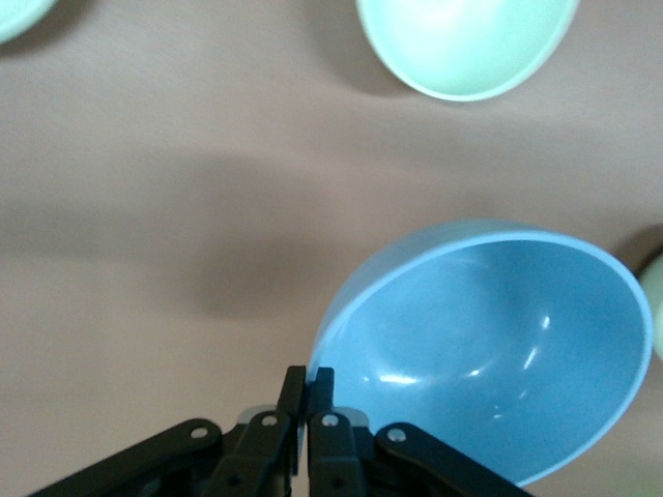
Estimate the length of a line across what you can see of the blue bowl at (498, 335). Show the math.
Physical size ≈ 12.2 cm
Edge pixels: (342, 287), (635, 393)
Size in pixels = √((635 - 342)² + (393 - 287)²) = 312 px
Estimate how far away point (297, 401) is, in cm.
13.4
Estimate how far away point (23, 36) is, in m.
0.256
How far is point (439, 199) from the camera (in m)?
0.339
